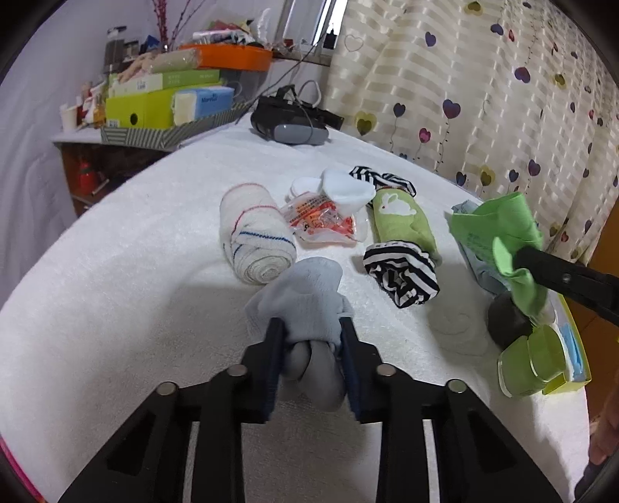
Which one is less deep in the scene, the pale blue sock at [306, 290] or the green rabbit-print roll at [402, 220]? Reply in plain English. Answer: Of the pale blue sock at [306, 290] and the green rabbit-print roll at [402, 220], the lower depth value goes to the pale blue sock.
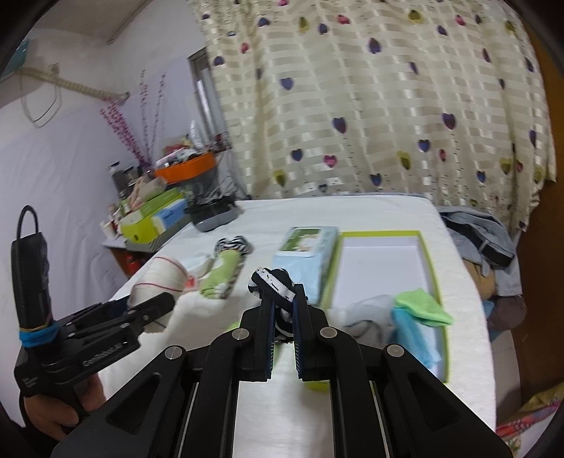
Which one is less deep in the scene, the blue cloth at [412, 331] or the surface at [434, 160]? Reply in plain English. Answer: Of the blue cloth at [412, 331] and the surface at [434, 160], the lower depth value goes to the blue cloth at [412, 331].
